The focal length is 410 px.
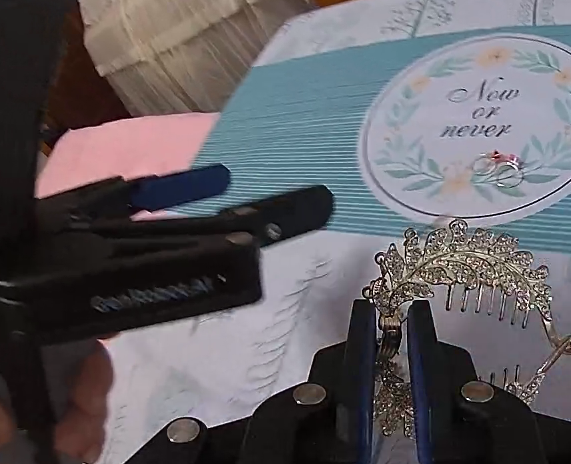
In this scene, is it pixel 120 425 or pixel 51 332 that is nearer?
pixel 51 332

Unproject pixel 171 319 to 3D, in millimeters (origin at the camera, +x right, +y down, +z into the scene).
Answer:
(-33, 24, 111)

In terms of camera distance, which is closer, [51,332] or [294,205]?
[51,332]

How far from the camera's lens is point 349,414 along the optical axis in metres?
0.077

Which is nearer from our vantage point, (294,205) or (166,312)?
(166,312)

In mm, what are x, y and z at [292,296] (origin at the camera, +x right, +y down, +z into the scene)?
(4, 44, 280)

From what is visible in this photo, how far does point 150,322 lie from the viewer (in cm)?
10.9

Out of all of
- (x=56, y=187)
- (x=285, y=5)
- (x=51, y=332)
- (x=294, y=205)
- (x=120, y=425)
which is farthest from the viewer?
(x=56, y=187)

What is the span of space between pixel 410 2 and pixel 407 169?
0.266 meters

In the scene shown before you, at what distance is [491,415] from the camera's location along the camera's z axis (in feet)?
0.214

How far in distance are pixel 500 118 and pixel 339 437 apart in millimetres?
259

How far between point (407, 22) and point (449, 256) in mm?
358

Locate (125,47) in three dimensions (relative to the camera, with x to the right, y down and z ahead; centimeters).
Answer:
(-80.9, -83.7, 169.9)

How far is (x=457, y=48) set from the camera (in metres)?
0.320

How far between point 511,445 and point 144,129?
110.7 cm

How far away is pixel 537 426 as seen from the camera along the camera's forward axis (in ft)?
0.194

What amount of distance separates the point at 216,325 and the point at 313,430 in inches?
9.64

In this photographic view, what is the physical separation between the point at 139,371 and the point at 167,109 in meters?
1.865

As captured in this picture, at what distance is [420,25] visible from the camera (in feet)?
1.216

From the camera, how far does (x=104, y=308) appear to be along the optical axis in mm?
102

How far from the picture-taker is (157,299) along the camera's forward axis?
0.107 meters

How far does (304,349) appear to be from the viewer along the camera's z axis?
0.253 m

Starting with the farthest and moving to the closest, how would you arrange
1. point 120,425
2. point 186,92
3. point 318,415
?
point 186,92 > point 120,425 > point 318,415
